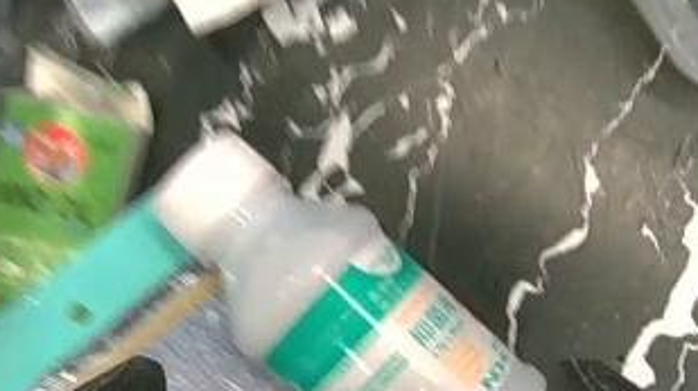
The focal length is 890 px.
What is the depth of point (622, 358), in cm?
23.8
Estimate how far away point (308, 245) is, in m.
0.200
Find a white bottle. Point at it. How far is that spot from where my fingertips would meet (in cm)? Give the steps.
Where the fingertips would meet: at (355, 373), depth ≈ 14.9 cm
White bottle: at (405, 376), depth ≈ 19.7 cm
Forward = object depth − fingertip depth = 19.7 − 14.9 = 4.8 cm
Right of the fingertips ≈ 0.8 cm
Down from the fingertips ≈ 0.6 cm
Total distance = √(forward² + right² + down²) = √(4.8² + 0.8² + 0.6²) = 4.9 cm
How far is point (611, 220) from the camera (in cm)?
23.5
